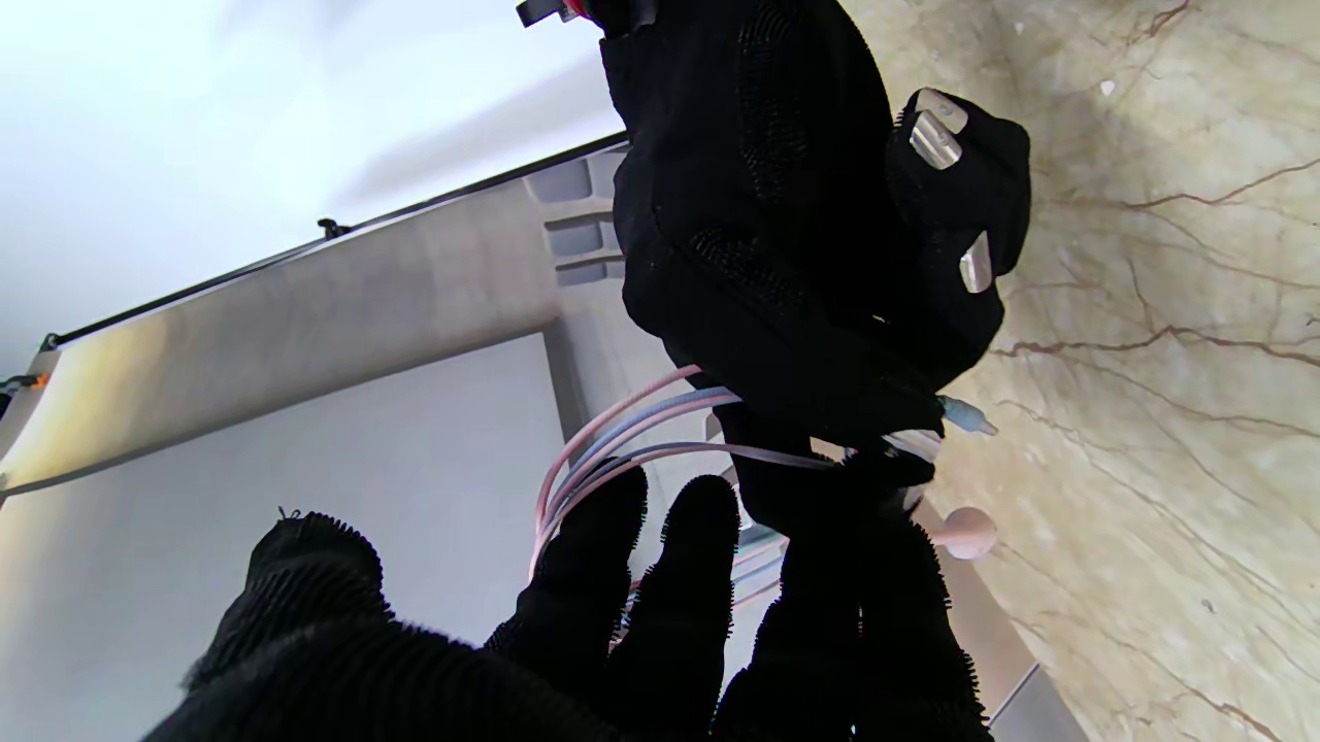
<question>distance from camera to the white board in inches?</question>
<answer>25.8 inches</answer>
